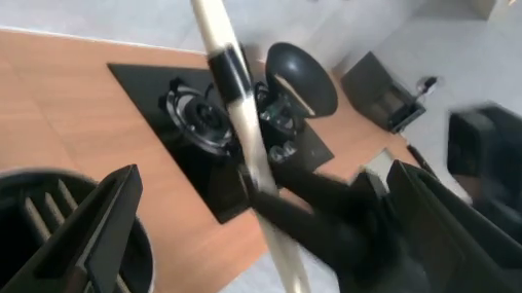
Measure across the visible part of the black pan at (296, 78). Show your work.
Actual span ≈ 26.6 cm
Edge pixels: (269, 51), (332, 114)
Span in pixels = sqrt((332 - 269)^2 + (114 - 51)^2) = 89 px
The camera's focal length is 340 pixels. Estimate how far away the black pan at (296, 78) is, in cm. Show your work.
Depth = focal length * actual span / span in pixels = 340 * 26.6 / 89 = 101.6 cm
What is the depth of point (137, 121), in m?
0.670
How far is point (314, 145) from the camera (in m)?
1.104
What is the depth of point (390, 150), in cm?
166.9
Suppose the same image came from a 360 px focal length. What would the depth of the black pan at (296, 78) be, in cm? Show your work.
Depth = focal length * actual span / span in pixels = 360 * 26.6 / 89 = 107.6 cm
